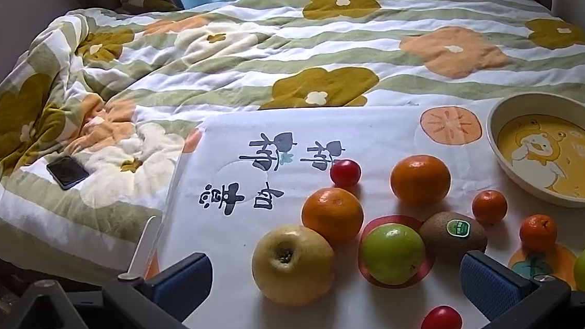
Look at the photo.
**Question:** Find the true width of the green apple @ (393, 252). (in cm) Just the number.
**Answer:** 5.3

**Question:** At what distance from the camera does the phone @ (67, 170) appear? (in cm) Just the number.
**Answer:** 76.6

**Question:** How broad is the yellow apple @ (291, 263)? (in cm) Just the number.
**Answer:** 6.8

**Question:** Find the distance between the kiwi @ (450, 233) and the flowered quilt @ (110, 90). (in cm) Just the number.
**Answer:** 104.4

